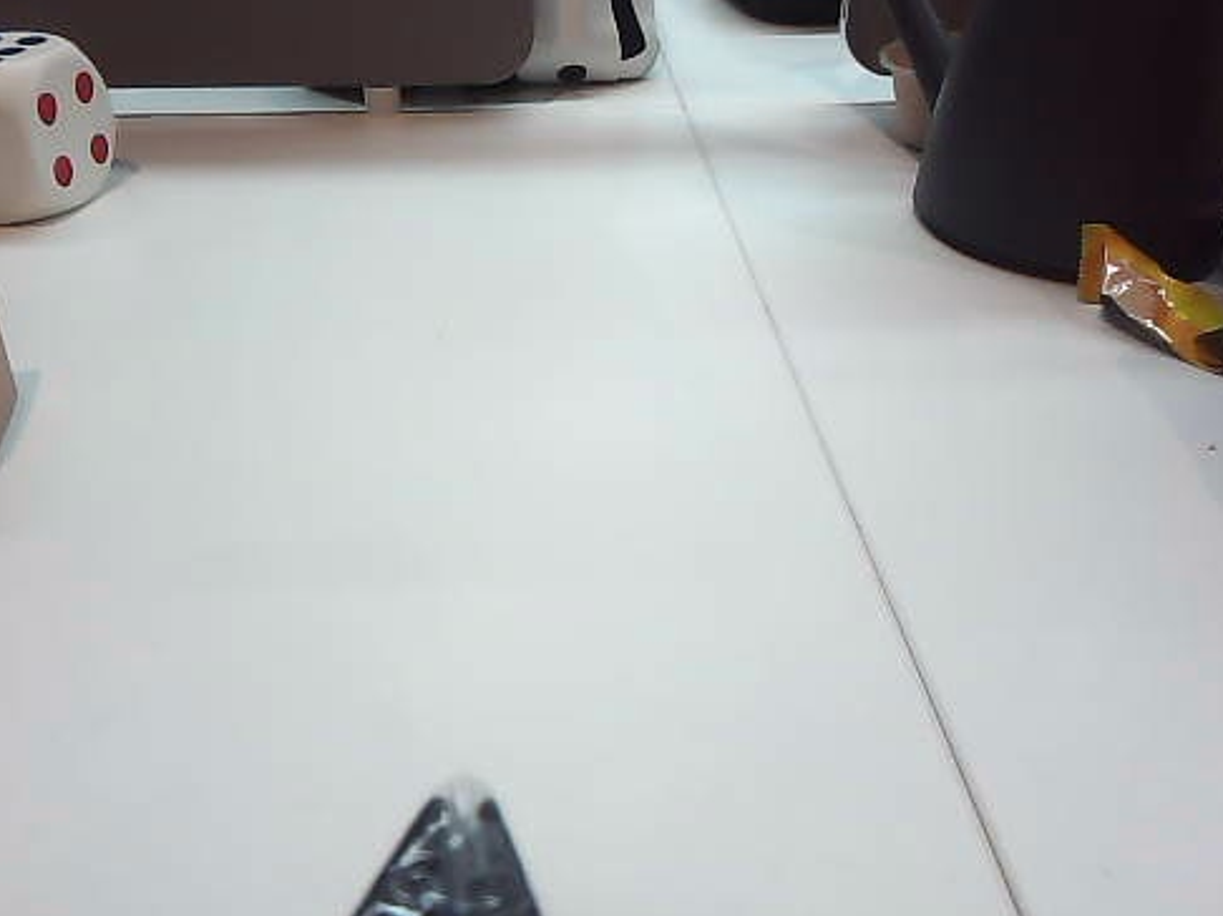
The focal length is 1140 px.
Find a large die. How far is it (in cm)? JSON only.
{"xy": [3, 127], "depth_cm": 56.5}
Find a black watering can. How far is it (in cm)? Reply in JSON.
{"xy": [1088, 101], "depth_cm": 50.3}
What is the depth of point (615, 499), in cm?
38.6
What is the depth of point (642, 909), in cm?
25.5
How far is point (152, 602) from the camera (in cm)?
34.2
